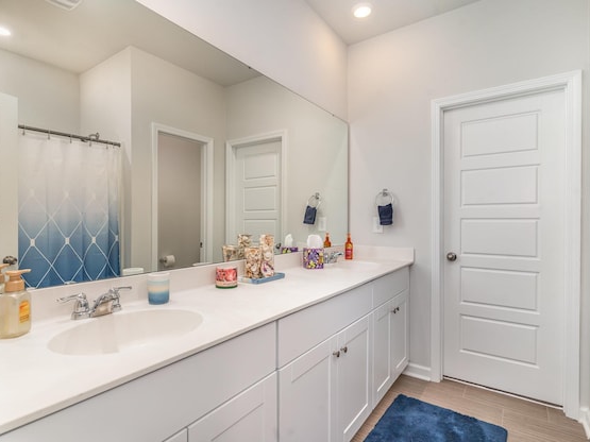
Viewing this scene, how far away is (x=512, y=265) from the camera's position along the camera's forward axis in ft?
7.34

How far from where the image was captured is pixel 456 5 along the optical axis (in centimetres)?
232

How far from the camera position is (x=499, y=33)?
2215 millimetres

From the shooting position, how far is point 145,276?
130cm

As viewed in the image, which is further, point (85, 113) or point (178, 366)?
point (85, 113)

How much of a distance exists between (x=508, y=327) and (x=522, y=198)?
2.93 feet

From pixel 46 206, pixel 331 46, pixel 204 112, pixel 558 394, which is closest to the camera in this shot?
pixel 46 206

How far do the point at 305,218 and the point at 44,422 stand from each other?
191cm

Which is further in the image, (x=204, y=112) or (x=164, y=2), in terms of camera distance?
(x=204, y=112)

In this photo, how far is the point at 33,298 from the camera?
3.26 ft

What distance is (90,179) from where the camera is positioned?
45.9 inches

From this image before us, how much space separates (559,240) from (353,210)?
138cm

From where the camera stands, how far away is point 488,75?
2260 millimetres

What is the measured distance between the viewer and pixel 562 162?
6.81 ft

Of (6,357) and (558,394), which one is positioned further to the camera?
(558,394)

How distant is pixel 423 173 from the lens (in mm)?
2464

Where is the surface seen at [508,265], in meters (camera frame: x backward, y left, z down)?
(-2.25, -1.47, 0.30)

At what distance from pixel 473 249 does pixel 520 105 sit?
102 cm

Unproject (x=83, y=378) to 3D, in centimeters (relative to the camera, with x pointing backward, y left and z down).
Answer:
(-65, 45, 33)

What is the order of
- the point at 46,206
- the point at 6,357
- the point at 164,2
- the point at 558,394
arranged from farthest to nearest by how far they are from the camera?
the point at 558,394
the point at 164,2
the point at 46,206
the point at 6,357

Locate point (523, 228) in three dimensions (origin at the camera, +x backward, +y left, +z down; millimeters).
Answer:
(-2199, -1528, 53)

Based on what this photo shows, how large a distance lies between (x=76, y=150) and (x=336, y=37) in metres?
2.29

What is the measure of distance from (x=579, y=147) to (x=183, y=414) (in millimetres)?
2457
